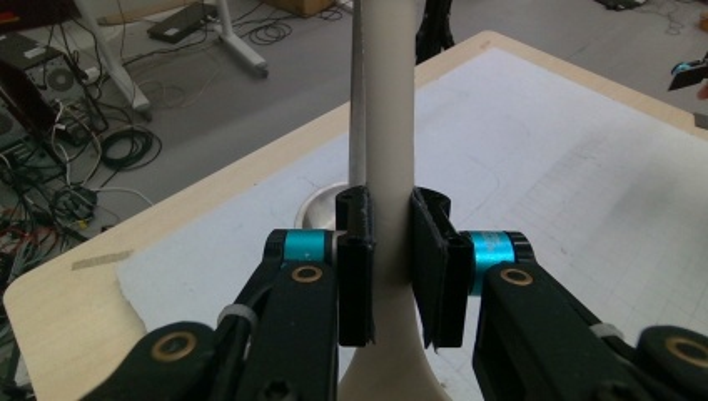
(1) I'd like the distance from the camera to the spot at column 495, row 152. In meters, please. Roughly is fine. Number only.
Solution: 0.55
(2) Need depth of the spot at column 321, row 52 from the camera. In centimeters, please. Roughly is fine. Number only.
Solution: 196
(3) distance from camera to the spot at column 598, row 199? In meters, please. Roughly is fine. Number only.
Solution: 0.50
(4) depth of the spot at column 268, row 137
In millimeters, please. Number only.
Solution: 1524
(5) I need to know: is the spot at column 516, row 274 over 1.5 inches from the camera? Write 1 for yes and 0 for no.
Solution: 1
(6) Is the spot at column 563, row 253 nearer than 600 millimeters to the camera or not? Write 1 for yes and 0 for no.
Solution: 1
